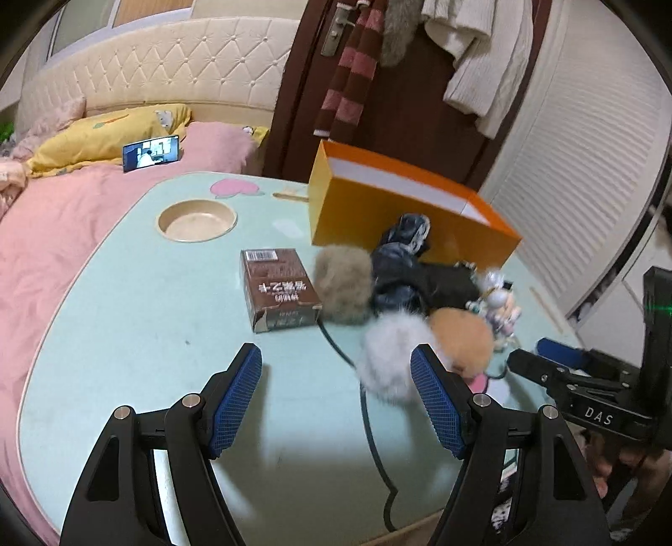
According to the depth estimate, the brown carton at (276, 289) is one hundred forty-five millimetres from the camera.
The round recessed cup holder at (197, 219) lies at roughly two hundred twenty-five millimetres from the camera.
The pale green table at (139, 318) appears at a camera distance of one hundred twenty-two millimetres.
